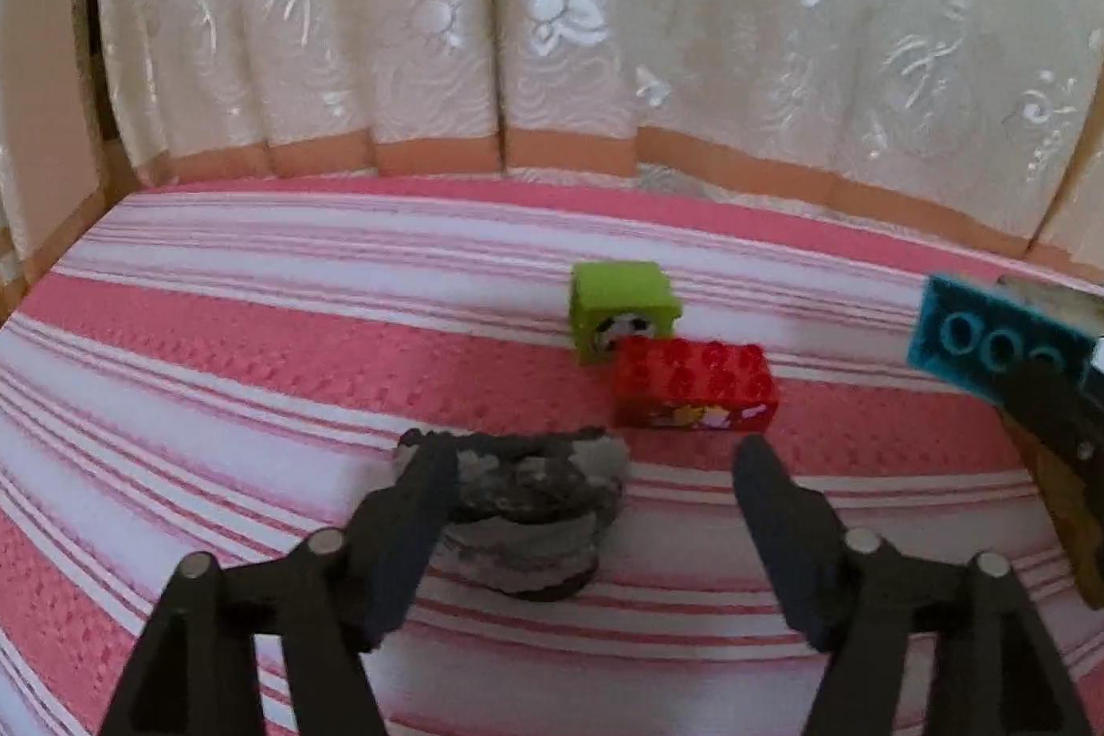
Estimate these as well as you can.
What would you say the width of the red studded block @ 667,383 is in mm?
35
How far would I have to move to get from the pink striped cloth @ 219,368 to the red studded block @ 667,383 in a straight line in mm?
200
